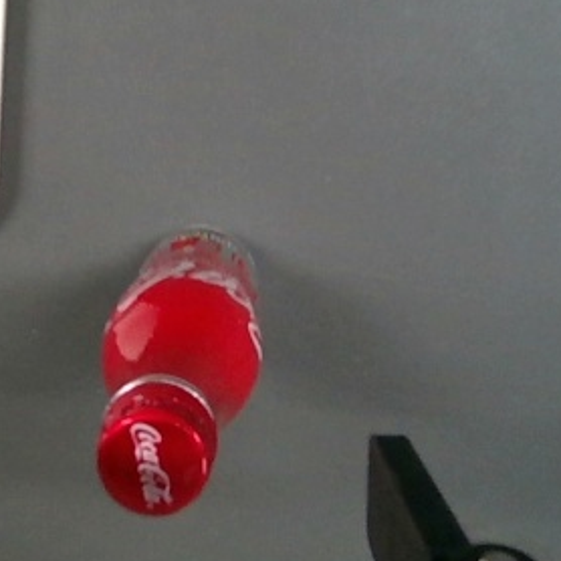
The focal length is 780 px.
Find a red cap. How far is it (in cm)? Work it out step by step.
Pixel: (158, 440)
Endpoints: (140, 513), (173, 380)
Apparent span = √((173 − 140)² + (513 − 380)²) = 137 px
Physical span ≈ 3.1 cm
Depth = focal length × physical span / apparent span = 780 × 3.1 / 137 = 17.6 cm
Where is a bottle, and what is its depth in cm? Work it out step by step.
Pixel: (180, 340)
Endpoints: (103, 335), (242, 404)
Apparent span = √((242 − 103)² + (404 − 335)²) = 155 px
Physical span ≈ 4.7 cm
Depth = focal length × physical span / apparent span = 780 × 4.7 / 155 = 23.7 cm
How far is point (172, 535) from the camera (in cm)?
36.2
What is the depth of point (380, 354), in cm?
34.7
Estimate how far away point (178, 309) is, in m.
0.234
